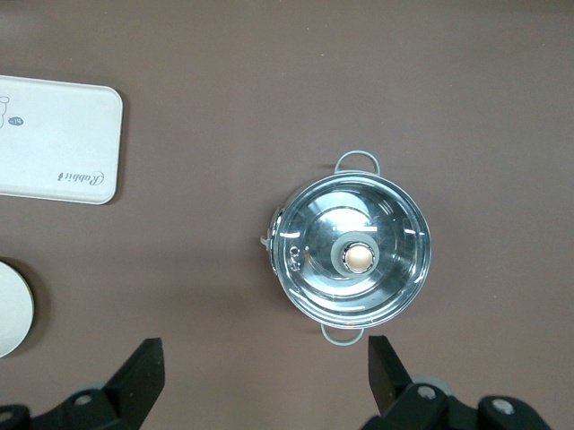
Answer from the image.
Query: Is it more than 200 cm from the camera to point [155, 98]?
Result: No
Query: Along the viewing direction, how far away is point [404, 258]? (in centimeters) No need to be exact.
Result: 57
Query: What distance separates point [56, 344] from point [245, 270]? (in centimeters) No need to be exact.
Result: 40
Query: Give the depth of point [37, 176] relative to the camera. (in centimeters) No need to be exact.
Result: 66
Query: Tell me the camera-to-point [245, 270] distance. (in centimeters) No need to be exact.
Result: 67
